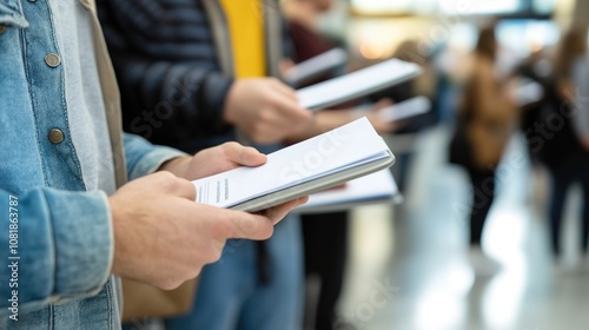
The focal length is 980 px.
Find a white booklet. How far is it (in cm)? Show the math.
Position in the image: (299, 170)
Opposite edges: (198, 200), (384, 144)
Size in pixels = √((384 − 198)² + (200 − 144)²) = 194 px
Real size ≈ 22.5 cm
Depth = focal length × real size / size in pixels = 980 × 22.5 / 194 = 113.7 cm
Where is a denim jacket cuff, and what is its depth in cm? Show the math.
Position in the image: (80, 243)
Opposite edges: (80, 193), (81, 296)
Size in pixels = √((81 − 80)² + (296 − 193)²) = 103 px
Real size ≈ 10.7 cm
Depth = focal length × real size / size in pixels = 980 × 10.7 / 103 = 101.8 cm
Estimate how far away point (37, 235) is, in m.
1.005
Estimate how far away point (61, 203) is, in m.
1.025
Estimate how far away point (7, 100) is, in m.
1.109
